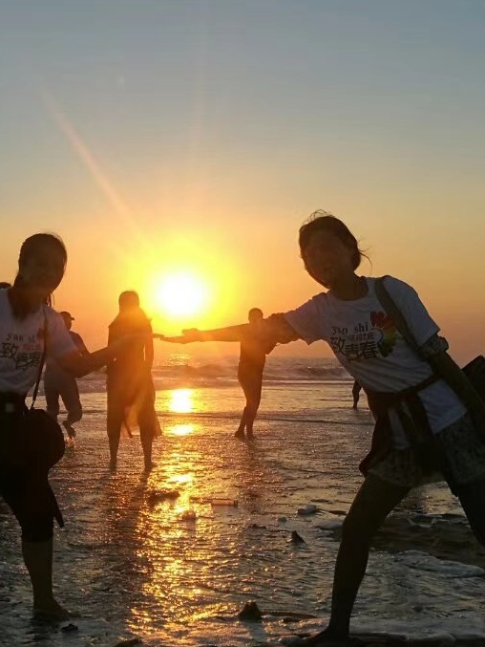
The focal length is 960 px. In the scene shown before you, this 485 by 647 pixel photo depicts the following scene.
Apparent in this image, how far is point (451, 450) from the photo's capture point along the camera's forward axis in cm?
477

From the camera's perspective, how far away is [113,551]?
7212mm

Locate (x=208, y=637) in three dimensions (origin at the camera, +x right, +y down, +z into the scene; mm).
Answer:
(-182, 1548, 5062)

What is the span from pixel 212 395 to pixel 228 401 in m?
4.47

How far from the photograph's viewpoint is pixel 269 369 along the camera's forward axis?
263 ft

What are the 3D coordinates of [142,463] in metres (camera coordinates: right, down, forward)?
(-1.40, 1.92, 13.70)

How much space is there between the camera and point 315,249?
490 cm

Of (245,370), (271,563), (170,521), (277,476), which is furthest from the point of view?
(245,370)

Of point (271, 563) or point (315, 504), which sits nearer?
point (271, 563)

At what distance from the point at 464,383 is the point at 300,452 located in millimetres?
10874

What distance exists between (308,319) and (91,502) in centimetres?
535

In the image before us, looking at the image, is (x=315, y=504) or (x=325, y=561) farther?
(x=315, y=504)

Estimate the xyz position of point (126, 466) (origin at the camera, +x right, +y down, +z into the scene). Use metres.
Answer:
(-1.56, 1.89, 13.12)

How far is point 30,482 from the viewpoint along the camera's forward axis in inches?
208

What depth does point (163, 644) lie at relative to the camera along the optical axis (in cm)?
490

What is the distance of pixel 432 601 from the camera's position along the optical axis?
19.4 feet

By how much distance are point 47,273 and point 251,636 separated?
6.92 feet

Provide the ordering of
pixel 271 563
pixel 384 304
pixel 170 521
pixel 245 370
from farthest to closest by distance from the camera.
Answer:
pixel 245 370
pixel 170 521
pixel 271 563
pixel 384 304

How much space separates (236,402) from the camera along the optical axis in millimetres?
32916

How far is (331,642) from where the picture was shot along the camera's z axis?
496 cm

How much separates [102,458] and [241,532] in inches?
262

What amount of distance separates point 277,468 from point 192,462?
1379 millimetres
